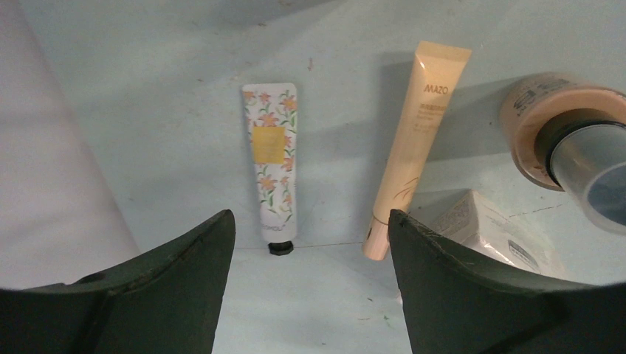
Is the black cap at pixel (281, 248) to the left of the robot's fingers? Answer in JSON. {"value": true}
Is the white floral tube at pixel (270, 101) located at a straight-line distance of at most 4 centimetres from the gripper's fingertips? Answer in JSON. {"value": false}
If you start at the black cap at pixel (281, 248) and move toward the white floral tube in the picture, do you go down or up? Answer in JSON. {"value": "up"}
